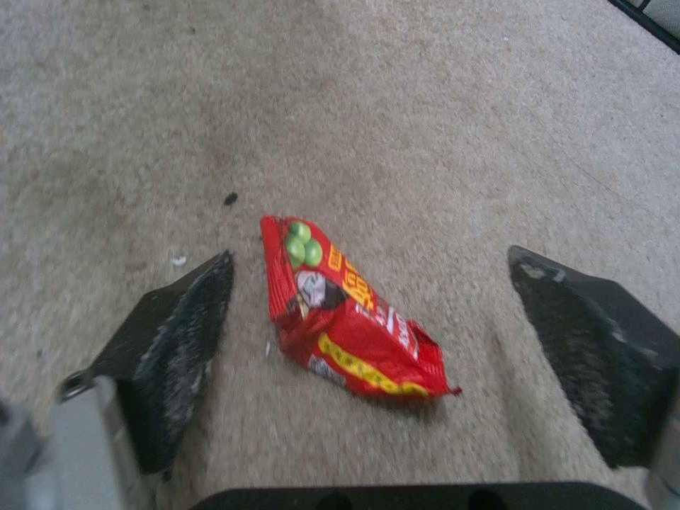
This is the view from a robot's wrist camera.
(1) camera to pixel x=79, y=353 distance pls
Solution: 0.108 metres
